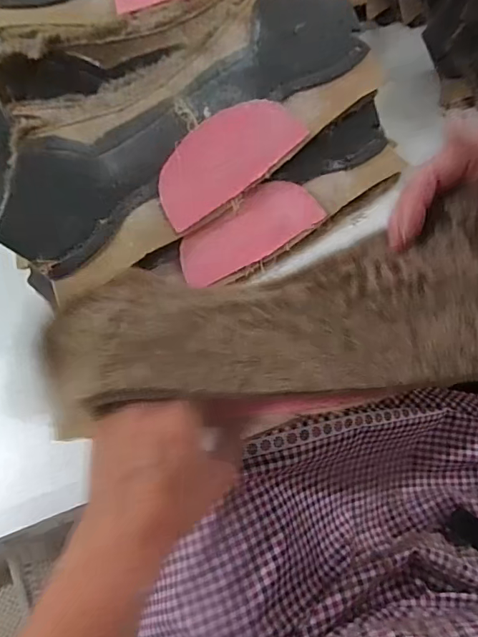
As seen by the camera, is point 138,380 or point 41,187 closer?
point 138,380

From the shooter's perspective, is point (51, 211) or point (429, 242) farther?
point (51, 211)

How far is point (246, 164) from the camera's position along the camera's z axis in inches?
14.92

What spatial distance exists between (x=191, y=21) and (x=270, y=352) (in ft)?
1.06

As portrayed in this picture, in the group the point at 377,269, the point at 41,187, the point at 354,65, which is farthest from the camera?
the point at 354,65

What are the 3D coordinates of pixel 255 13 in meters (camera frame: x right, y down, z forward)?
(0.015, -0.251, 0.382)

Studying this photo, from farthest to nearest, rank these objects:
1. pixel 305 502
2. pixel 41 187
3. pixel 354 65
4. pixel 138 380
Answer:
pixel 305 502 > pixel 354 65 > pixel 41 187 > pixel 138 380

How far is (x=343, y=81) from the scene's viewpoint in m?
0.39

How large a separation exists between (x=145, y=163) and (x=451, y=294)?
257mm

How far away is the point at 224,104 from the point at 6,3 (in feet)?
0.82

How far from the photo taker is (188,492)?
25.9cm

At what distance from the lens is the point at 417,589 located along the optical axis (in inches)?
15.23

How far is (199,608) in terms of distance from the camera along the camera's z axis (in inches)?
14.34

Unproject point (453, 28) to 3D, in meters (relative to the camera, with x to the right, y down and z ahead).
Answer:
(0.210, -0.281, 0.432)

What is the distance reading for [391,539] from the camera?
479 millimetres

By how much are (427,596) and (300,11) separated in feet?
1.74

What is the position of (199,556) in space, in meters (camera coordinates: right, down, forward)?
(-0.034, 0.208, 0.370)

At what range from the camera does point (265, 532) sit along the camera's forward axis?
388 millimetres

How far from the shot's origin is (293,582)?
385 millimetres

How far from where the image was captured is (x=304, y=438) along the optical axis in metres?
0.42

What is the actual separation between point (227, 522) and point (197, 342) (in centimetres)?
20.4

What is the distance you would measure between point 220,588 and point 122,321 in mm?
249

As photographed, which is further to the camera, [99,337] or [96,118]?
[96,118]
